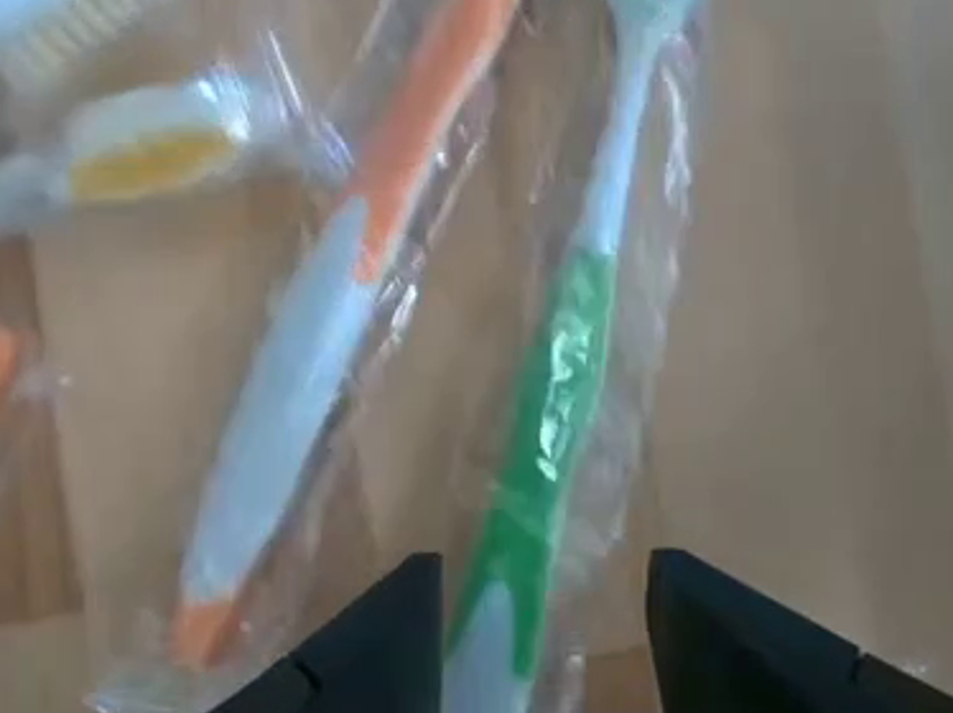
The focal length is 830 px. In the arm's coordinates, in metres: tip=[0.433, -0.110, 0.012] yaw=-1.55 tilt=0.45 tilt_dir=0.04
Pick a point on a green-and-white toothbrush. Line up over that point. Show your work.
Green-and-white toothbrush: at (546, 439)
Spot straight below the gripper: (551, 571)
Error right in the image ≈ -0.001 m
Error up in the image ≈ 0.020 m
Image right, in the arm's axes = (cos(yaw), sin(yaw)) = (cos(-1.55), sin(-1.55)) = (0.021, -1.000)
Image up, in the arm's axes = (-sin(yaw), cos(yaw)) = (1.000, 0.021)
Move = error right * image right + error up * image up = -0.001 * (0.021, -1.000) + 0.020 * (1.000, 0.021) = (0.020, 0.001) m
Target = tip + move = (0.433, -0.110) + (0.020, 0.001) = (0.453, -0.109) m
Distance to move = sqrt(0.020^2 + 0.001^2) = 0.02002 m
Lined up already (within 0.02 m)? 0.02002 >= 0.02, so no
